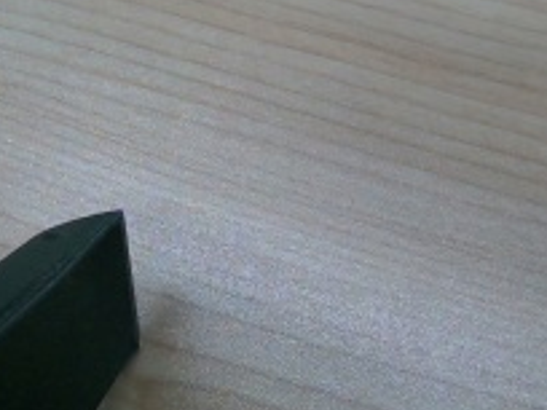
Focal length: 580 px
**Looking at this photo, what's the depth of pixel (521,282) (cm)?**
Approx. 9.5 centimeters.

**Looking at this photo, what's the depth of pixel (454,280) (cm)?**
Approx. 9.7 centimeters.

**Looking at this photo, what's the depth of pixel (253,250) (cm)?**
Approx. 10.5 centimeters.

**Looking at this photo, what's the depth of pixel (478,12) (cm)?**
Approx. 12.1 centimeters.

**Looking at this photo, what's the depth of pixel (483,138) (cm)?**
Approx. 10.8 centimeters.

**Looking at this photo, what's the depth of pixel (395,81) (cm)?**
Approx. 11.6 centimeters.

